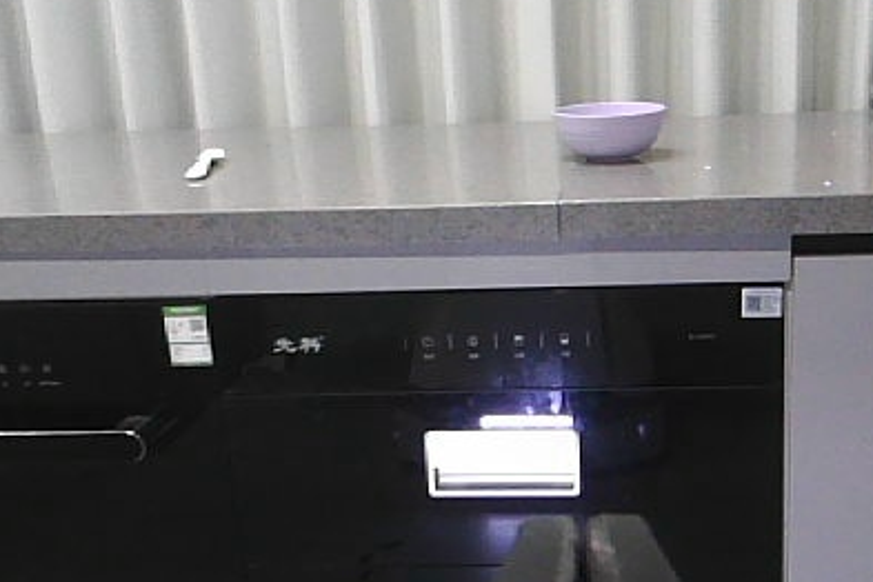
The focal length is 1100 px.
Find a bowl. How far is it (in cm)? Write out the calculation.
Pixel: (598, 129)
Edge pixels: (558, 132), (658, 132)
Size in pixels = 658 - 558 = 100 px
Real size ≈ 11.3 cm
Depth = focal length × real size / size in pixels = 1100 × 11.3 / 100 = 124.3 cm
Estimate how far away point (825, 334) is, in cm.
108.6
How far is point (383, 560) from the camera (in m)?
1.198
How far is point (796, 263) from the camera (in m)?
1.069
